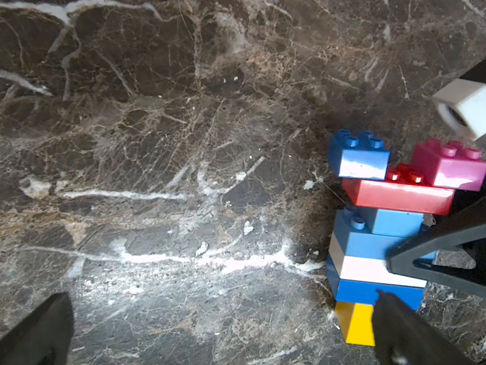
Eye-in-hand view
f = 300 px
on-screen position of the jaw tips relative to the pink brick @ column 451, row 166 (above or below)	below
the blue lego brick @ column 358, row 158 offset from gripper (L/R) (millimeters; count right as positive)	91
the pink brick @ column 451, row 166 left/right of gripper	right
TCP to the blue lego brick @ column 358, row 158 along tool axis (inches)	4.4
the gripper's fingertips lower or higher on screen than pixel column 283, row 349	higher
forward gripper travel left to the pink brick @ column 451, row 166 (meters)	0.106
